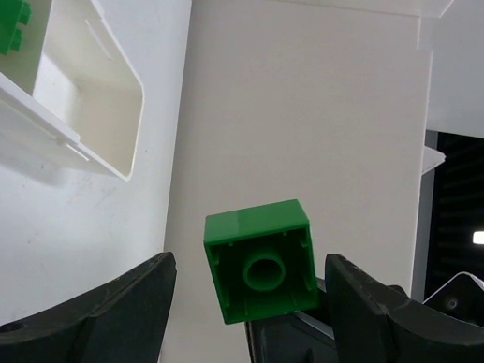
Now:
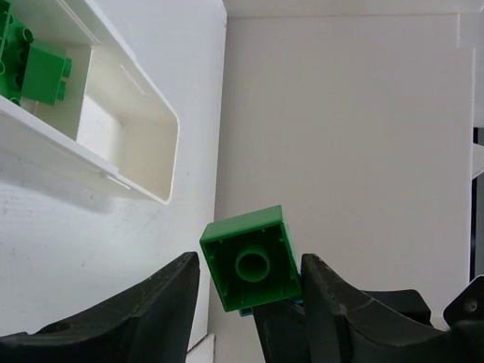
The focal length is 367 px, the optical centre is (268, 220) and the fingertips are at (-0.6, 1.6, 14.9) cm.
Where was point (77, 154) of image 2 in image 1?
[33, 113]
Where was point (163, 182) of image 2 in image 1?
[123, 157]
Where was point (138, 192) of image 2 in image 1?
[98, 164]
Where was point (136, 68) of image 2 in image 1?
[103, 26]
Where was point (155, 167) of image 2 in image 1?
[115, 140]
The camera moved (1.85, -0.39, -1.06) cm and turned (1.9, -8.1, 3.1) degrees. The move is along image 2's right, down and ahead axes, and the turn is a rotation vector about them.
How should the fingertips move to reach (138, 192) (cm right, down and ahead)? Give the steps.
Same point in image 1: (98, 164)
Lens distortion: small
Without the rotation = (98, 164) rotated by (-1.9, 8.1, -3.1) degrees = (156, 186)
Disparity in x = 156 - 138 = 18 px
Pixels from centre = 156 - 268 = -112 px
Depth = (focal length × move right - pixels from centre × move ahead) / disparity = (367 × 1.85 - (-112) × (-1.06)) / 18 = (678.95 - 118.72) / 18 = 560.23 / 18 = 31.1 cm
Right of the camera = (x - centre x) × depth / focal length = (138 - 268) × 31.1 / 367 = -11.0 cm
Down from the camera = (y - centre y) × depth / focal length = (192 - 220) × 31.1 / 367 = -2.4 cm
Offset = (right, down, depth) - fingertips = (-11.0, -2.4, 31.1) - (-0.6, 1.6, 14.9) = (-10.4, -4.0, 16.2) cm
Between the fingers? no
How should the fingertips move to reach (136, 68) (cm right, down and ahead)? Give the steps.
Same point in image 1: (103, 26)
Lens distortion: small
Without the rotation = (103, 26) rotated by (-1.9, 8.1, -3.1) degrees = (155, 58)
Disparity in x = 155 - 136 = 19 px
Pixels from centre = 155 - 268 = -113 px
Depth = (focal length × move right - pixels from centre × move ahead) / disparity = (367 × 1.85 - (-113) × (-1.06)) / 19 = (678.95 - 119.78) / 19 = 559.17 / 19 = 29.4 cm
Right of the camera ≈ -10.7 cm
Down from the camera ≈ -12.3 cm
Offset = (right, down, depth) - fingertips = (-10.7, -12.3, 29.4) - (-0.6, 1.6, 14.9) = (-10.1, -13.9, 14.5) cm
Between the fingers? no
